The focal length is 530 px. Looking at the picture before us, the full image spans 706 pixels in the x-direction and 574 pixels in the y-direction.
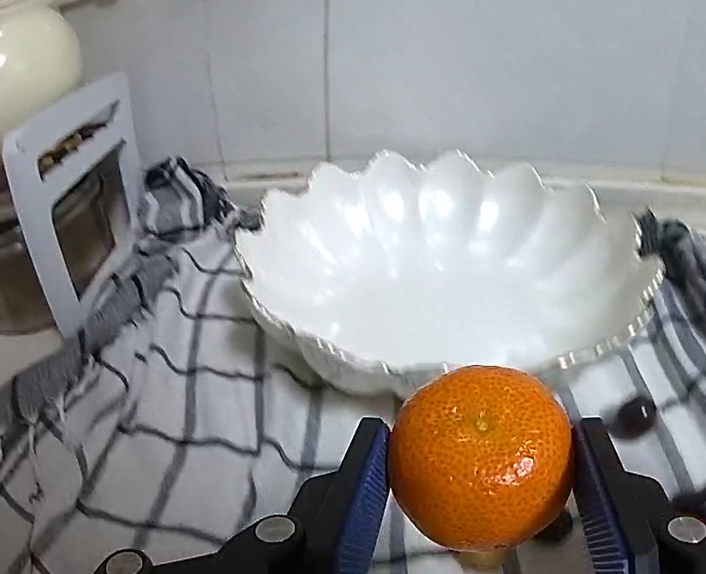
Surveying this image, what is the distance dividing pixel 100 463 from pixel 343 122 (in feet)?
1.131

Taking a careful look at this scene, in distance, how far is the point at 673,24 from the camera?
0.379 m

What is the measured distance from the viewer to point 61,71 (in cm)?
34.8

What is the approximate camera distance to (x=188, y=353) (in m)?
0.361

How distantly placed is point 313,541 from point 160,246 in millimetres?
398

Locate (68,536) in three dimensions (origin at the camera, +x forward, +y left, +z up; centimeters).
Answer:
(23.6, 16.6, -13.1)

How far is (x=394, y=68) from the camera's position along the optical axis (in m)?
0.435

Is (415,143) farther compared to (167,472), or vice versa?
(415,143)

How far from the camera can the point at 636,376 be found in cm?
29.9

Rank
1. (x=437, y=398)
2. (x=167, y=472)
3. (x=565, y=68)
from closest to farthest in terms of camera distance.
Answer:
1. (x=437, y=398)
2. (x=167, y=472)
3. (x=565, y=68)

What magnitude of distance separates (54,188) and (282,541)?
0.335m

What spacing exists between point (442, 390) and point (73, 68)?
41.0 centimetres

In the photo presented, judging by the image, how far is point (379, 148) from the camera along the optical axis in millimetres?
479

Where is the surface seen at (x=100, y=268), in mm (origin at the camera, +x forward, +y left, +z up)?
(414, 218, 16)

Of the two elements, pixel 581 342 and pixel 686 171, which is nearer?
pixel 581 342

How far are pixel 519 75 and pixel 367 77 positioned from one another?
0.446 ft

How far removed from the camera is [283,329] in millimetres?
277

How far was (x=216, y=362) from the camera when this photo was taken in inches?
13.82

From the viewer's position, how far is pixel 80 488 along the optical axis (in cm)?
26.4

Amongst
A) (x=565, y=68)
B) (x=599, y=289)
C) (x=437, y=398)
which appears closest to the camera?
(x=437, y=398)

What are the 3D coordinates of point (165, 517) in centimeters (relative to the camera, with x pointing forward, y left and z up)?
(25.1, 10.6, -11.9)

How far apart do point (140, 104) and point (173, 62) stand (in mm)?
53

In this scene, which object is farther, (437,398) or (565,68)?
(565,68)
